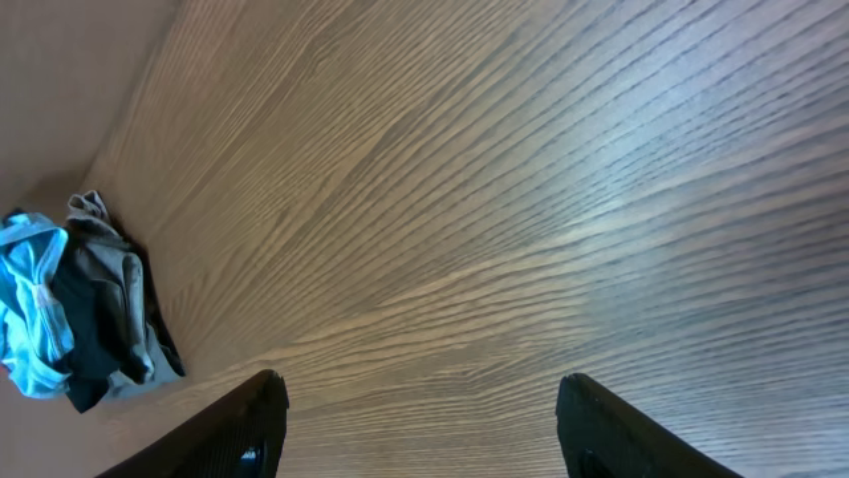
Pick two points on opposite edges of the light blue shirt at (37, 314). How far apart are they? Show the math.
Physical span ~ 24.4 cm
Endpoints: (37, 214), (37, 397)
Span in pixels = 397 - 214 = 183 px
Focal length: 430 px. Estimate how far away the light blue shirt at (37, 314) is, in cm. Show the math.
Distance from the camera = focal length * physical span / span in pixels = 430 * 24.4 / 183 = 57.3 cm
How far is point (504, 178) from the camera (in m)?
0.282
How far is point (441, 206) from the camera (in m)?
0.315
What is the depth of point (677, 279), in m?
0.236
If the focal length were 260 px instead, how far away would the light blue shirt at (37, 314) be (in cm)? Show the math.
Distance from the camera = focal length * physical span / span in pixels = 260 * 24.4 / 183 = 34.7 cm
